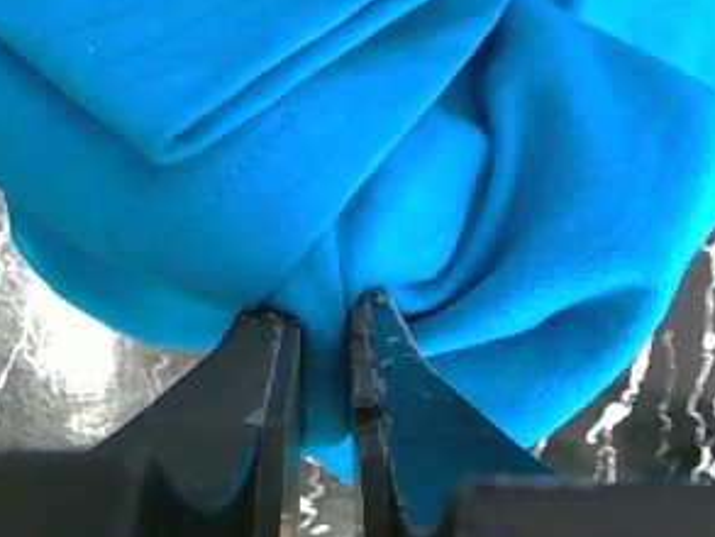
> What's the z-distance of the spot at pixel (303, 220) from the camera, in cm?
13.6
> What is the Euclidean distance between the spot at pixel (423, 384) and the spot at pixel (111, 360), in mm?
209
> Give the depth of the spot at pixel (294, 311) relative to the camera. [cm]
13.5
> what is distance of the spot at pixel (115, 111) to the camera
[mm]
133
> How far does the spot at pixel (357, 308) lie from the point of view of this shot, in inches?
5.4
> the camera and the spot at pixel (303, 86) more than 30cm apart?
nope
